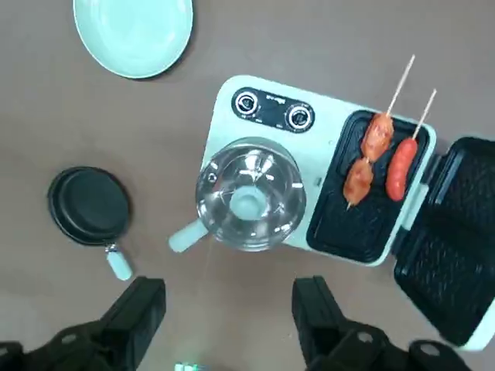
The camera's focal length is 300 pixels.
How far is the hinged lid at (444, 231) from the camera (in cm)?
42.0
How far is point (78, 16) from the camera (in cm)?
49.1
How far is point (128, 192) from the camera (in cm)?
59.4
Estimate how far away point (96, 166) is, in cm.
58.3
